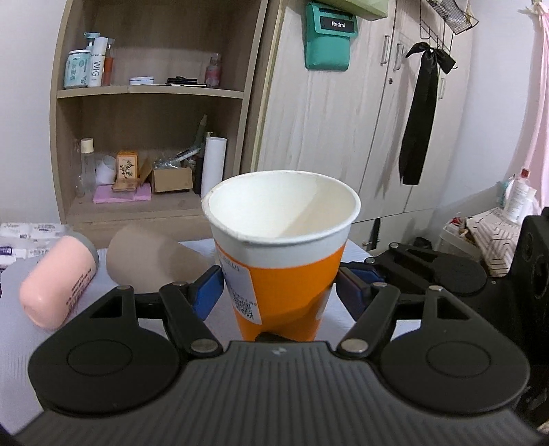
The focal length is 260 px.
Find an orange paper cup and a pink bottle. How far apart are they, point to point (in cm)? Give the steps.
Orange paper cup: pixel (281, 226), depth: about 15.6 cm
Pink bottle: pixel (63, 288), depth: about 18.0 cm
Gap in the image plane: about 22.5 cm
Depth gap = 18.0 - 15.6 = 2.4 cm
Distance = sqrt(gap in the image plane^2 + depth gap^2) = sqrt(22.5^2 + 2.4^2) = 22.6 cm
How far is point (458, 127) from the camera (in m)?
1.04
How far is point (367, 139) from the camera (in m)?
0.73
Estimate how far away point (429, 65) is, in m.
0.58
